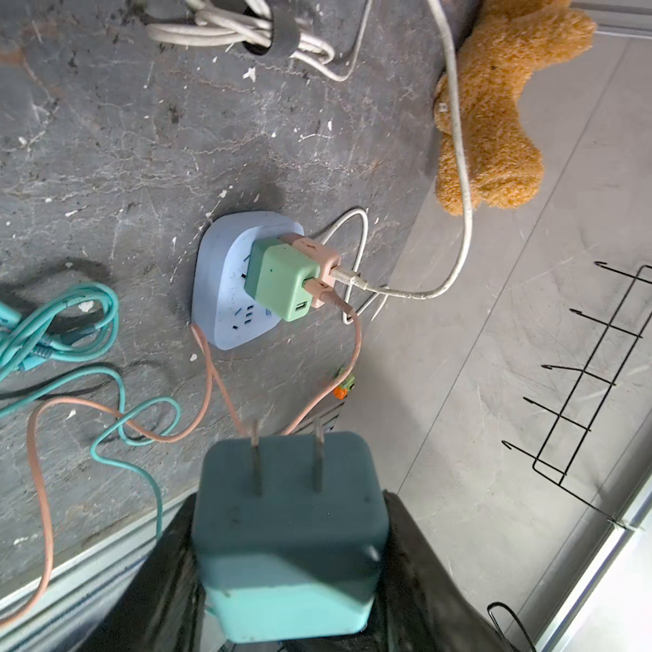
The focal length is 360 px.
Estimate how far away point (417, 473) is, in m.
0.722
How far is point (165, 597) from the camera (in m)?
0.069
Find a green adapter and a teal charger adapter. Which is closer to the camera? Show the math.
Green adapter: at (281, 268), depth ≈ 24.3 cm
Teal charger adapter: at (289, 517), depth ≈ 7.7 cm
Compare the depths: 7.7 < 24.3
Closer: teal charger adapter
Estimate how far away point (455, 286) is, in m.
0.689
